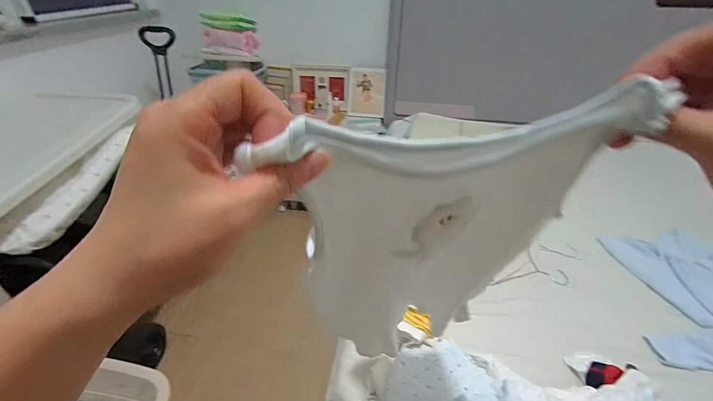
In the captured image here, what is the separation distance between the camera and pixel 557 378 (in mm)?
636

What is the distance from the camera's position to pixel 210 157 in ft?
0.462

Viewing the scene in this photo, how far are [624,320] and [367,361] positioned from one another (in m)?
0.594

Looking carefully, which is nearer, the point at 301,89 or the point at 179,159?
the point at 179,159

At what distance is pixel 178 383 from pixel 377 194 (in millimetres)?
1224

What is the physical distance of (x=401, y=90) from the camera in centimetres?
164.2

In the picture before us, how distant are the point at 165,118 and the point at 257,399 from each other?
117.8cm

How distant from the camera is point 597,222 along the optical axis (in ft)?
3.186

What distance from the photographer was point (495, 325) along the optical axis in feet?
2.492

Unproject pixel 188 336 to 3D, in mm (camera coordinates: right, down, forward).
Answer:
(-614, 499, 1213)

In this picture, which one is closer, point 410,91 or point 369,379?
point 369,379

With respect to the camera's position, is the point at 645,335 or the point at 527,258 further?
the point at 527,258

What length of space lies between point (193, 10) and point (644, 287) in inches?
83.97

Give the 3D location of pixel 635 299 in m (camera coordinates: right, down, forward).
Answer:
(0.667, 0.237, 0.794)

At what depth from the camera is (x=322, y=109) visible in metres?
1.778

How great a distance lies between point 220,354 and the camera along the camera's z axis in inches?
45.50

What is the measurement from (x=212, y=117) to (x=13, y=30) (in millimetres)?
1520

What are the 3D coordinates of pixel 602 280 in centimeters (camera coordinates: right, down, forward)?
(62.1, 20.3, 83.6)

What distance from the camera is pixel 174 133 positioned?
0.130m

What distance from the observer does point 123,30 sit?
136.8 centimetres

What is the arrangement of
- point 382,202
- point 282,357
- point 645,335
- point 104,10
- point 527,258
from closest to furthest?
point 382,202 → point 645,335 → point 527,258 → point 282,357 → point 104,10

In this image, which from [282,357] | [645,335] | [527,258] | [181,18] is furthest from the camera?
[181,18]

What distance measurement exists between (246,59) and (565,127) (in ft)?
5.779
